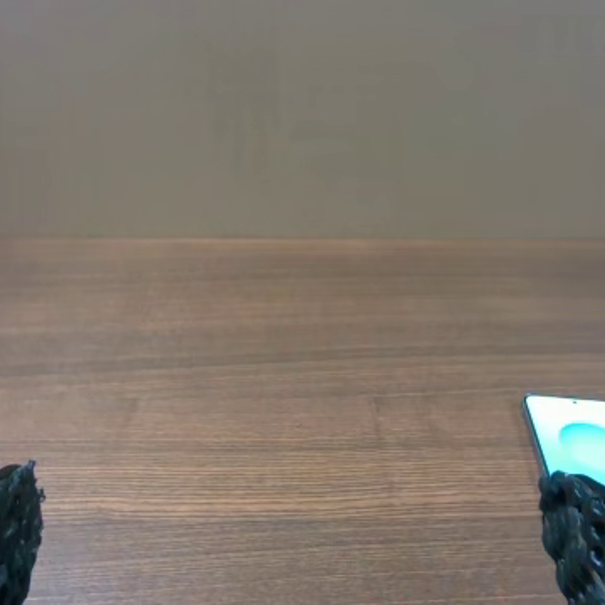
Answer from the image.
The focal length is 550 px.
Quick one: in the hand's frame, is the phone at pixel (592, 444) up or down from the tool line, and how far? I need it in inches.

down: 6.1 inches

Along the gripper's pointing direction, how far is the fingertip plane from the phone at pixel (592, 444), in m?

0.196 meters

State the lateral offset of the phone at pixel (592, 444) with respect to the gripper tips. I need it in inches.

right: 7.1 inches

